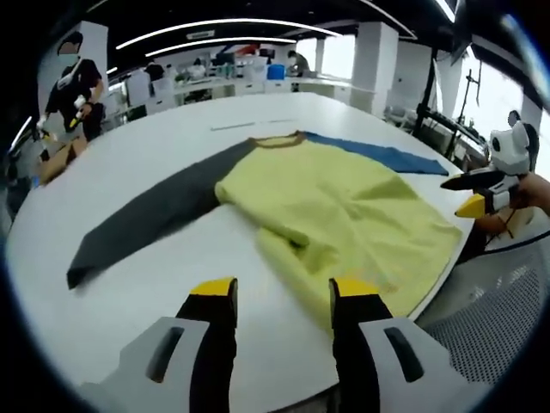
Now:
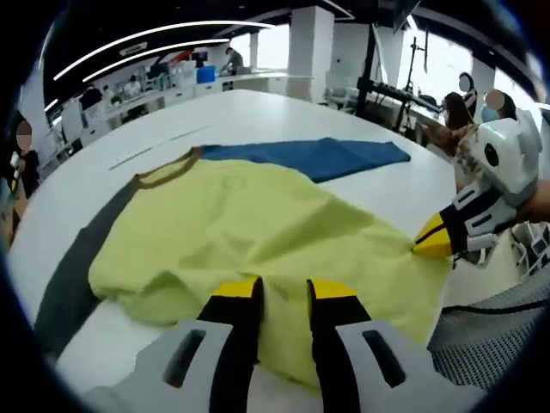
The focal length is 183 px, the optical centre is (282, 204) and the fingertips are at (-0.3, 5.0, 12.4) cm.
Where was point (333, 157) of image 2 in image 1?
[396, 160]
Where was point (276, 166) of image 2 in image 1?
[362, 156]
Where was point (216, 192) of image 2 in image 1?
[324, 161]
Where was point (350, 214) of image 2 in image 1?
[406, 188]
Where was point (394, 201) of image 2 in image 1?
[433, 194]
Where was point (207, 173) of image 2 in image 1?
[313, 149]
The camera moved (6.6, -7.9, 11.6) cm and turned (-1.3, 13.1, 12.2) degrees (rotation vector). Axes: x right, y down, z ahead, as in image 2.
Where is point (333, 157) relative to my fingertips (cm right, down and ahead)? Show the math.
Match in image 1: (396, 160)
Lens distortion: too large to triangulate
Depth ≈ 29.9 cm
Right of the camera ≈ 8.9 cm
Down from the camera ≈ -8.1 cm
Offset = (right, down, depth) − fingertips = (8.9, -8.1, 29.9) − (-0.3, 5.0, 12.4) = (9.2, -13.1, 17.5) cm
If I closed now, would that point be between the fingertips? no
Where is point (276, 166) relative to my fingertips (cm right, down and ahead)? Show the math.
Match in image 1: (362, 156)
Lens distortion: too large to triangulate
Depth ≈ 25.9 cm
Right of the camera = (x − centre x) × depth / focal length = (276 − 282) × 25.9 / 183 = -0.8 cm
Down from the camera = (y − centre y) × depth / focal length = (166 − 204) × 25.9 / 183 = -5.4 cm
Offset = (right, down, depth) − fingertips = (-0.8, -5.4, 25.9) − (-0.3, 5.0, 12.4) = (-0.5, -10.4, 13.5) cm
If I closed now, would that point be between the fingertips? no
